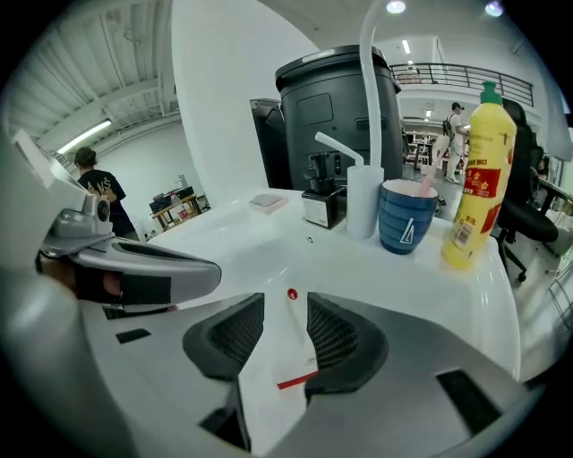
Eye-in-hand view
Input: Guess how far the squeegee at <286, 352> is from the lens. (in millimetres) Just the number.
Output: 199
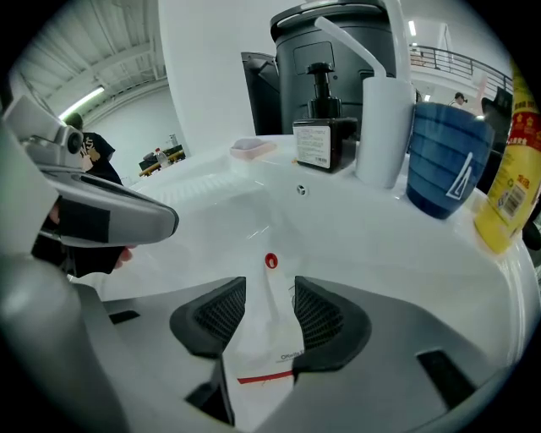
Input: Guess how far point <272, 158> is from the lens. (in millimetres) Just the number.
Output: 245
